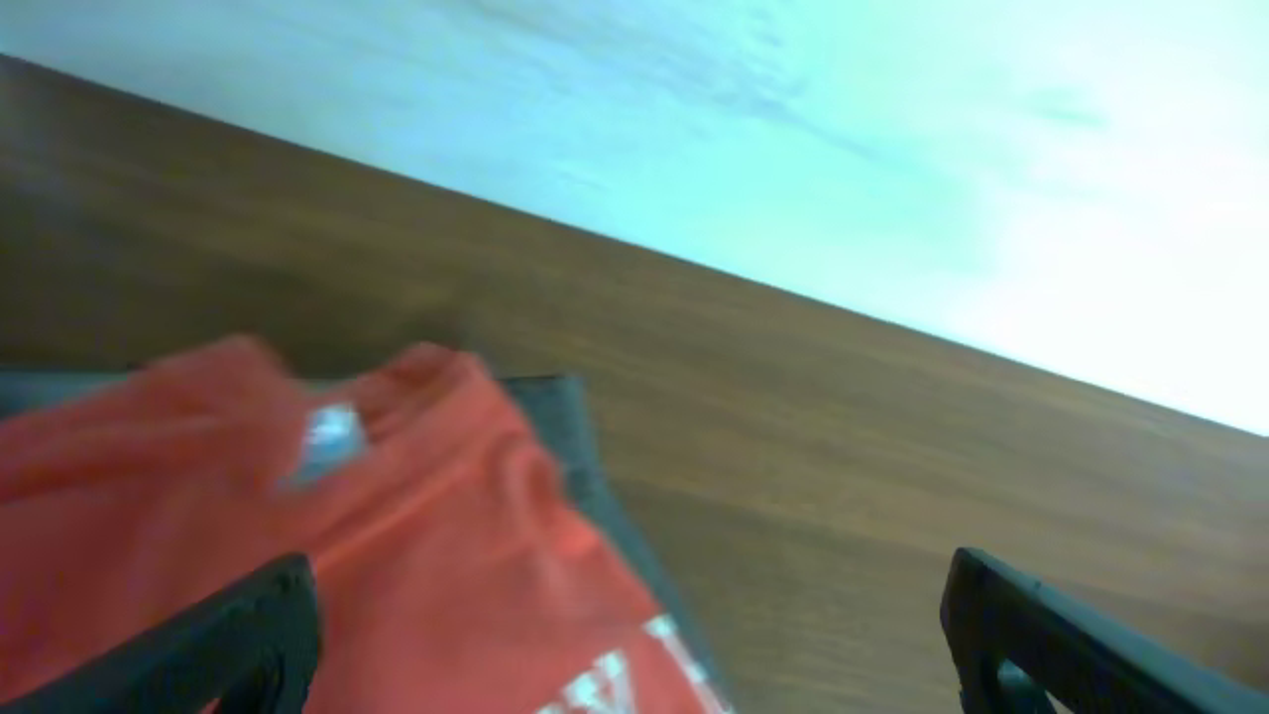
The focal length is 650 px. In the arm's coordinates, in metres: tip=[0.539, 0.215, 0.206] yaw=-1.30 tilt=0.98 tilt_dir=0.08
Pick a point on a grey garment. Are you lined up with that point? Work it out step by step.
Grey garment: at (548, 397)
Going straight down, the gripper lands at: (541, 637)
Error right in the picture ≈ 0.002 m
Error up in the picture ≈ 0.091 m
Picture right, in the arm's axes = (cos(yaw), sin(yaw)) = (cos(-1.30), sin(-1.30)) = (0.267, -0.964)
Picture up, in the arm's axes = (-sin(yaw), cos(yaw)) = (0.964, 0.267)
Move = error right × picture right + error up × picture up = 0.002 × (0.267, -0.964) + 0.091 × (0.964, 0.267) = (0.088, 0.022) m
Target = tip + move = (0.539, 0.215) + (0.088, 0.022) = (0.627, 0.237) m
Length of the move = √(0.088² + 0.022²) = 0.091 m
Lined up (within 0.02 m)? 0.091 ≥ 0.02, so no
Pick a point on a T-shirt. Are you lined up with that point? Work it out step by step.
T-shirt: at (490, 613)
Going straight down, the gripper lands at: (541, 637)
Error right in the picture ≈ -0.013 m
Error up in the picture ≈ 0.005 m
Picture right, in the arm's axes = (cos(yaw), sin(yaw)) = (cos(-1.30), sin(-1.30)) = (0.267, -0.964)
Picture up, in the arm's axes = (-sin(yaw), cos(yaw)) = (0.964, 0.267)
Move = error right × picture right + error up × picture up = -0.013 × (0.267, -0.964) + 0.005 × (0.964, 0.267) = (0.001, 0.014) m
Target = tip + move = (0.539, 0.215) + (0.001, 0.014) = (0.540, 0.229) m
Length of the move = √(0.001² + 0.014²) = 0.014 m
Lined up (within 0.02 m)? 0.014 < 0.02, so yes
